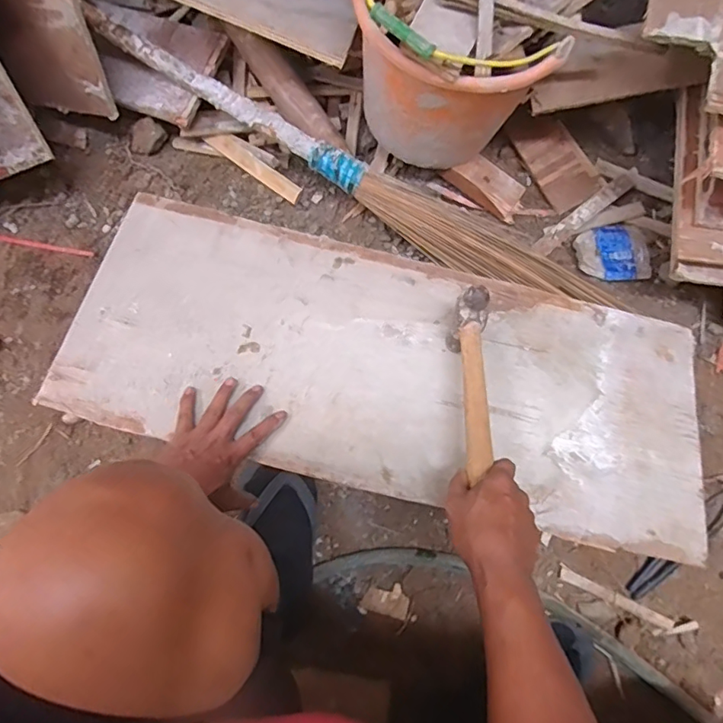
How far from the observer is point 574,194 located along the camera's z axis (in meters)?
0.864

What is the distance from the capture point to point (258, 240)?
71.8 cm

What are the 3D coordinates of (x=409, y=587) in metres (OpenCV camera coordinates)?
(0.070, 0.326, 0.750)

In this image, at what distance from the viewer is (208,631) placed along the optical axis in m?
0.314

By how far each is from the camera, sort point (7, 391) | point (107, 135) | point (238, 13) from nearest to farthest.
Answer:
point (238, 13) → point (7, 391) → point (107, 135)

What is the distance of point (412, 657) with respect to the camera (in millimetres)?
722

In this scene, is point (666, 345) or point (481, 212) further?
point (481, 212)

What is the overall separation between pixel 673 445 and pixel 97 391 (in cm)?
72.1

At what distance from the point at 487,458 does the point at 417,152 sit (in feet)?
1.626

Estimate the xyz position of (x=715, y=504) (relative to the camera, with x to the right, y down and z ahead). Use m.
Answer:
(0.512, 0.207, 0.732)

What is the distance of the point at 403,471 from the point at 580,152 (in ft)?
2.119

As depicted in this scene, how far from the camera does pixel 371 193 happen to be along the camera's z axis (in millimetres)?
767

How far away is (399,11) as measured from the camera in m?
0.639

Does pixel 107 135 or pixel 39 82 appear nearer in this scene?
pixel 39 82

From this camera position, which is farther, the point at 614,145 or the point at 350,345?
the point at 614,145

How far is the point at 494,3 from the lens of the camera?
1.930ft

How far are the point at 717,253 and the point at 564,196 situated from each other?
27.0cm

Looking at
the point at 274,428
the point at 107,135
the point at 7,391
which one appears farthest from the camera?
the point at 107,135

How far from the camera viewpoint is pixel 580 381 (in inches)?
26.20

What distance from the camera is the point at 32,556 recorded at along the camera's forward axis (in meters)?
0.277

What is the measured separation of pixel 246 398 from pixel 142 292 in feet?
0.669

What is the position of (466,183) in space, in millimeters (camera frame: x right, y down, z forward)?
(175, -295, 841)

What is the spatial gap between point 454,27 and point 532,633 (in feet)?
2.055
